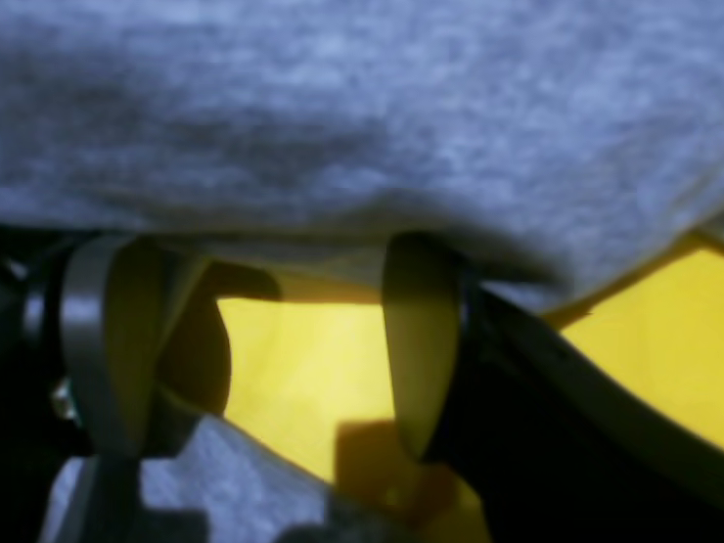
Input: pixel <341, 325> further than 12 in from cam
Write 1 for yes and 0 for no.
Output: 0
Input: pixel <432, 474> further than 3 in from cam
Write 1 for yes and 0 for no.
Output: 1
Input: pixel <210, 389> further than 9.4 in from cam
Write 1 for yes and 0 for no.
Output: 0
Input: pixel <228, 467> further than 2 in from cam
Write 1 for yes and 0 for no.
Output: 1
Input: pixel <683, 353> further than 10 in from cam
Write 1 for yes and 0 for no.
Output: 0
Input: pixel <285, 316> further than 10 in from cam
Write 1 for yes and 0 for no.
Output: 0
